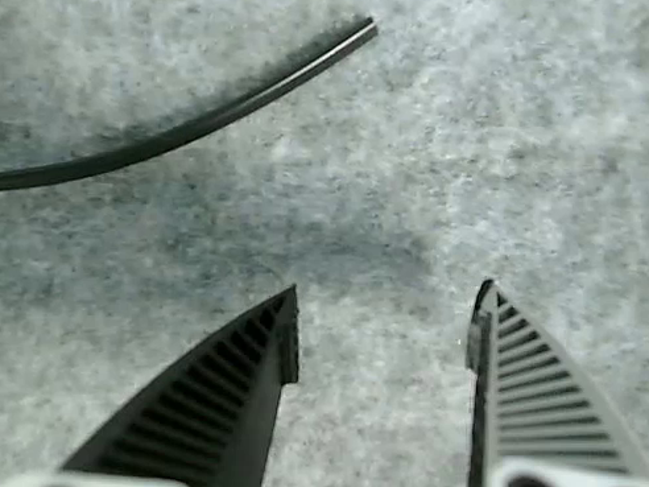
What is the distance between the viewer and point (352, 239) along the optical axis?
0.138 meters

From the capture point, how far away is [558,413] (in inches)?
3.46

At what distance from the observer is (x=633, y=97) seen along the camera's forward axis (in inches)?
5.16

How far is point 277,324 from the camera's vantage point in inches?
4.65

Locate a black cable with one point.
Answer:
(151, 145)

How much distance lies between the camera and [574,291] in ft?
0.449

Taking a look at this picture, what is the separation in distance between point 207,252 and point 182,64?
0.043m

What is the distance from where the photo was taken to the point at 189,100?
5.31 inches

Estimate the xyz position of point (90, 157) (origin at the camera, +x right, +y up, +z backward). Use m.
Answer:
(-0.052, 0.019, -0.133)

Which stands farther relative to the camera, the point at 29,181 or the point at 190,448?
the point at 29,181

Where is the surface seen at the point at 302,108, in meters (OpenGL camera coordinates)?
(-0.005, 0.031, -0.134)

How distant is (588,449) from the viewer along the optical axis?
0.267 feet

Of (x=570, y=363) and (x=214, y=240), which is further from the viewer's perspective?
(x=214, y=240)

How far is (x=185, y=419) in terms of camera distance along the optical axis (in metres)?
0.094

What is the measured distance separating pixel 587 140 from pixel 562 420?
0.234 ft

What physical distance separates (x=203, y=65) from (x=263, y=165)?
0.085 ft

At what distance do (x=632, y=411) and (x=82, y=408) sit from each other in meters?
0.131

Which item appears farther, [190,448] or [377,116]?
[377,116]
